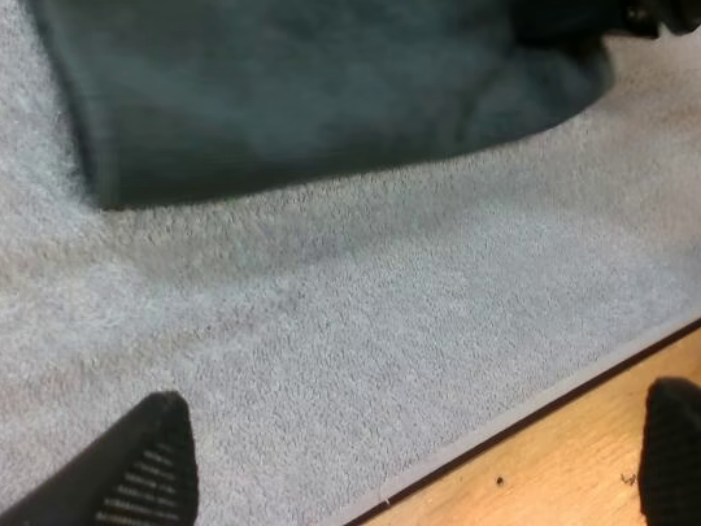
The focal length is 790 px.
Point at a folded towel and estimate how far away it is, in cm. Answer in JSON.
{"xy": [307, 47], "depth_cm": 40.0}
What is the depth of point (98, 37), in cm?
35.1
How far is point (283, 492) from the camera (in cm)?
33.1
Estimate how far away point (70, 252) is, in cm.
31.8
